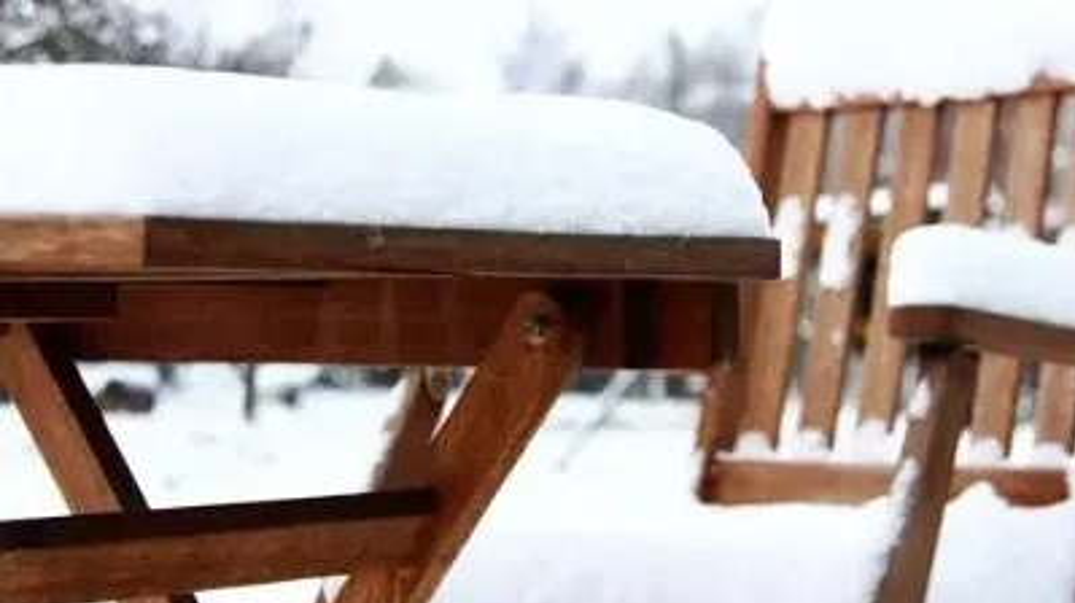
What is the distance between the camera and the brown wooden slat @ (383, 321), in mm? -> 2656 millimeters
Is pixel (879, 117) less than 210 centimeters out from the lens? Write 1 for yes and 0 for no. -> 0
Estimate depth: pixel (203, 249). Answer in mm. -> 2297 millimeters
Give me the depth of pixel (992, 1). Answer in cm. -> 414.2 centimeters
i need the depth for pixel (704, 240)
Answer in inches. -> 99.1 inches
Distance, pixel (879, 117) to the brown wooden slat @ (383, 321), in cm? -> 164.6 centimeters
